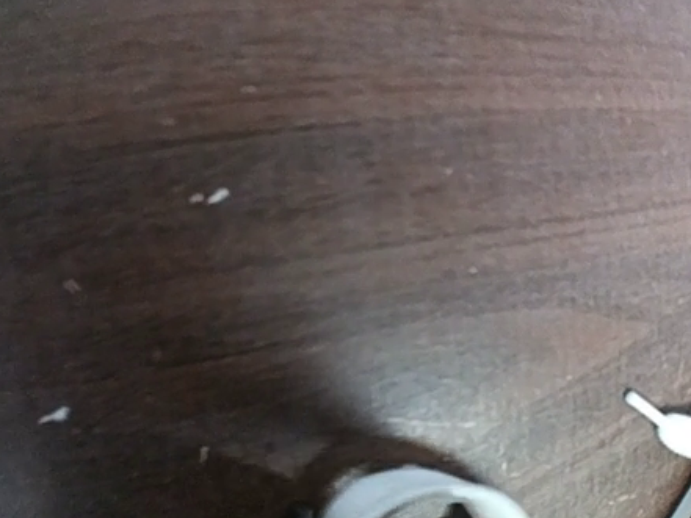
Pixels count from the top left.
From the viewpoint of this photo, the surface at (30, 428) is 7.9 cm away.
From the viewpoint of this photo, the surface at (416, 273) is 9.8 cm away.
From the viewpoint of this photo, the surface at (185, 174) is 8.4 cm away.
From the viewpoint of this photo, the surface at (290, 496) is 9.5 cm away.
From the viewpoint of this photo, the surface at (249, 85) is 8.5 cm away.
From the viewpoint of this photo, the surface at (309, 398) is 9.4 cm away.
